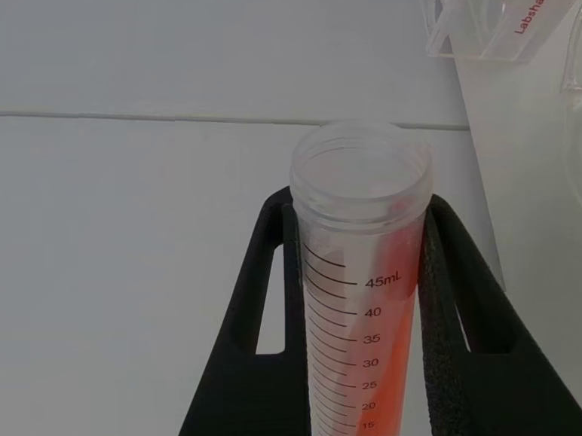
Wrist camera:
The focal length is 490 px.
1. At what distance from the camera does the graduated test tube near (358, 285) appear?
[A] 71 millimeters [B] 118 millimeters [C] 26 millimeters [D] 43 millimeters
[B] 118 millimeters
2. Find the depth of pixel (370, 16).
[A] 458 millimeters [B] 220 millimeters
[A] 458 millimeters
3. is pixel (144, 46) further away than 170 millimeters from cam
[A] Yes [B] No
[A] Yes
